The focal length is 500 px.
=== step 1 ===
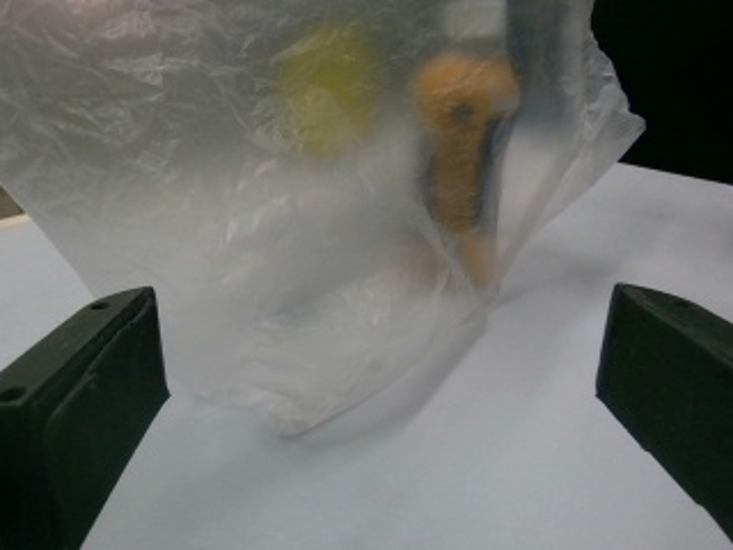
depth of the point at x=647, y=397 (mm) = 86
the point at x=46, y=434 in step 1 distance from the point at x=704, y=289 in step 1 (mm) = 339
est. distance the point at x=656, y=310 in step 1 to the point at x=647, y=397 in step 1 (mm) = 15
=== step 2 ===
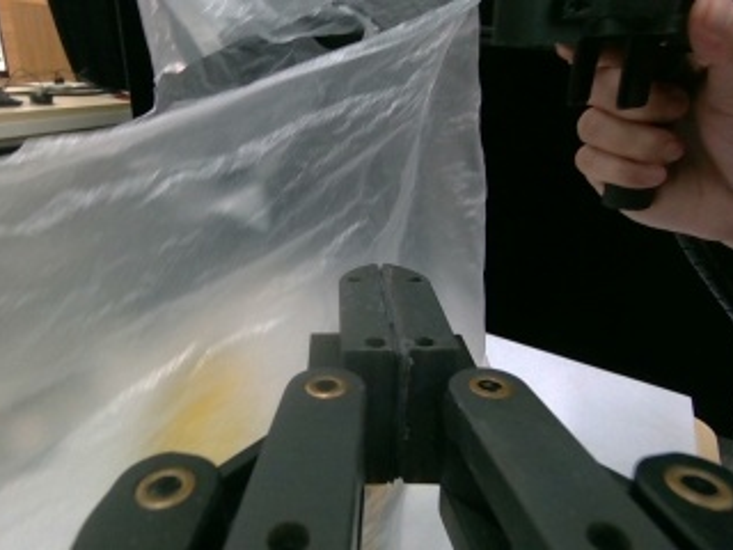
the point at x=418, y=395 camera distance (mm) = 82
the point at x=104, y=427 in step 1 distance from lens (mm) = 69
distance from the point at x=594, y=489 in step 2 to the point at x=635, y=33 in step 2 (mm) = 202
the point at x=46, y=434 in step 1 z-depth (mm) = 56
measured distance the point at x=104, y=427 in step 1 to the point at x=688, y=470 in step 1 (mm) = 86
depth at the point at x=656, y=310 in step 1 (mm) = 86
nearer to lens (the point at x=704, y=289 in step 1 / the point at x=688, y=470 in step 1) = point at x=688, y=470 in step 1
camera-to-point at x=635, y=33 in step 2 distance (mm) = 199
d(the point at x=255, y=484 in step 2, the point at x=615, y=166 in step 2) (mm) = 255
